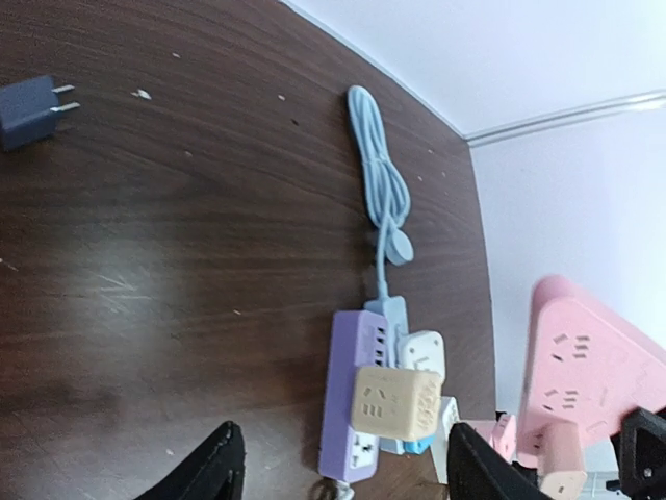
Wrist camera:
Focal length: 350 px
With x right, y down, z forward as the camera axes, give the position of the beige cube adapter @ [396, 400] relative to the gripper's fingertips in inches. Answer: 1.6, 2.1, 6.2
